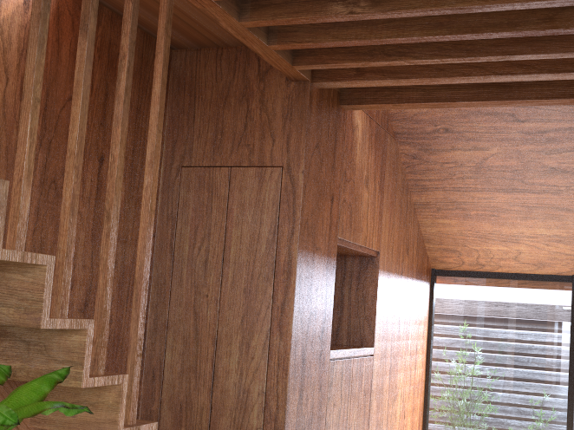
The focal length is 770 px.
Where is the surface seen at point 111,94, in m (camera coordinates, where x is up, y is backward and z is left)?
(0.58, -3.81, 0.85)

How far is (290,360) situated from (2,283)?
1.81m

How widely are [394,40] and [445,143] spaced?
2.19 meters

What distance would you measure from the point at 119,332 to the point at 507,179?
9.85 feet

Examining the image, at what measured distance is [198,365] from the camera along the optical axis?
3970 mm

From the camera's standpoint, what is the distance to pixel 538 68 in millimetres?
3523

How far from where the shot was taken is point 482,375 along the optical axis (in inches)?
248

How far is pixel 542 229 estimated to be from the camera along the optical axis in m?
5.77

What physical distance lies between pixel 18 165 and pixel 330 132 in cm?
230

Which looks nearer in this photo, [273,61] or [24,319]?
[24,319]

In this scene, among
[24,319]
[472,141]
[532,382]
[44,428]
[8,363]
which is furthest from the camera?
[532,382]

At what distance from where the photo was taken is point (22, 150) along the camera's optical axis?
7.12 ft

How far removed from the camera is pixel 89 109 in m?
3.67

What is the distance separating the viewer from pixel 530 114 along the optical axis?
4910mm

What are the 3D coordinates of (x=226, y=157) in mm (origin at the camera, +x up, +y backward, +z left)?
(301, -4075, 313)

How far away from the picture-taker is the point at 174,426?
3973 mm

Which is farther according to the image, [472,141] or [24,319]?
[472,141]

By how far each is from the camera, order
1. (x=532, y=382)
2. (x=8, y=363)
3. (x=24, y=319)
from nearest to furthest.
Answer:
1. (x=24, y=319)
2. (x=8, y=363)
3. (x=532, y=382)

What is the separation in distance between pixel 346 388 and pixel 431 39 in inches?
88.6

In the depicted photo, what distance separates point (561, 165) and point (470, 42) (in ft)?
6.99

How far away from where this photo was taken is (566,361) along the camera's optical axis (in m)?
6.06

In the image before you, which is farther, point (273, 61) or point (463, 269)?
point (463, 269)

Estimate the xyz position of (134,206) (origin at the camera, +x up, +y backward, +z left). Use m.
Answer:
(0.04, -4.00, 0.77)
